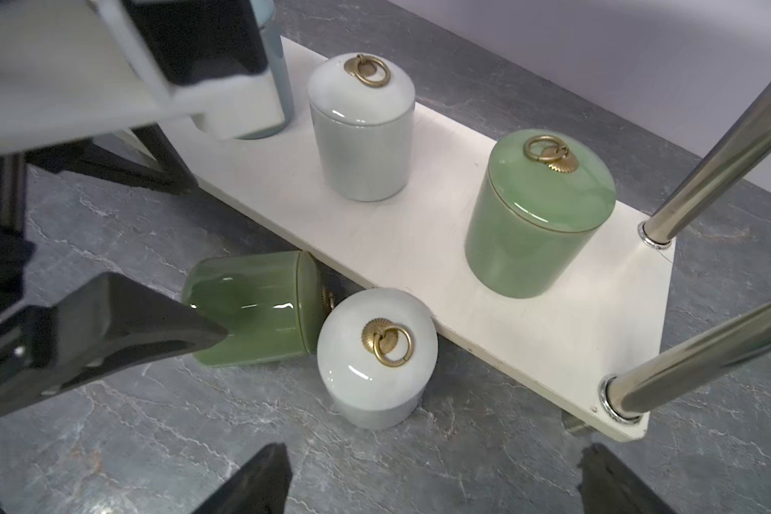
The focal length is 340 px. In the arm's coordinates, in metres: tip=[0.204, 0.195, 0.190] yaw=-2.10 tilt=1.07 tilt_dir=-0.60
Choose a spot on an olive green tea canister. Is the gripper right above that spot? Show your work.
Olive green tea canister: pixel (547, 195)
Going straight down, the gripper lands at: (401, 500)
Offset right in the picture ≈ 0.068 m
Offset up in the picture ≈ 0.131 m
Picture right, in the arm's axes = (cos(yaw), sin(yaw)) = (cos(-2.10), sin(-2.10)) = (-0.505, -0.863)
Picture up, in the arm's axes = (-sin(yaw), cos(yaw)) = (0.863, -0.505)
Move = offset right × picture right + offset up × picture up = 0.068 × (-0.505, -0.863) + 0.131 × (0.863, -0.505) = (0.079, -0.125) m
Goal = tip + move = (0.204, 0.195) + (0.079, -0.125) = (0.283, 0.070) m
Length of the move = √(0.079² + (-0.125)²) = 0.148 m
Lined up (within 0.02 m)? 0.148 ≥ 0.02, so no
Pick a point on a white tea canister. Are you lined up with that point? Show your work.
White tea canister: pixel (379, 341)
Going straight down, the gripper lands at: (401, 500)
Offset right in the picture ≈ -0.022 m
Offset up in the picture ≈ 0.071 m
Picture right, in the arm's axes = (cos(yaw), sin(yaw)) = (cos(-2.10), sin(-2.10)) = (-0.505, -0.863)
Picture up, in the arm's axes = (-sin(yaw), cos(yaw)) = (0.863, -0.505)
Move = offset right × picture right + offset up × picture up = -0.022 × (-0.505, -0.863) + 0.071 × (0.863, -0.505) = (0.072, -0.017) m
Goal = tip + move = (0.204, 0.195) + (0.072, -0.017) = (0.276, 0.178) m
Length of the move = √(0.072² + (-0.017)²) = 0.074 m
Lined up (within 0.02 m)? 0.074 ≥ 0.02, so no
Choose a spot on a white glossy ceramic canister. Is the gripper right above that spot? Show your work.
White glossy ceramic canister: pixel (362, 92)
Going straight down, the gripper lands at: (401, 500)
Offset right in the picture ≈ -0.045 m
Offset up in the picture ≈ 0.206 m
Picture right, in the arm's axes = (cos(yaw), sin(yaw)) = (cos(-2.10), sin(-2.10)) = (-0.505, -0.863)
Picture up, in the arm's axes = (-sin(yaw), cos(yaw)) = (0.863, -0.505)
Move = offset right × picture right + offset up × picture up = -0.045 × (-0.505, -0.863) + 0.206 × (0.863, -0.505) = (0.201, -0.065) m
Goal = tip + move = (0.204, 0.195) + (0.201, -0.065) = (0.405, 0.130) m
Length of the move = √(0.201² + (-0.065)²) = 0.211 m
Lined up (within 0.02 m)? 0.211 ≥ 0.02, so no
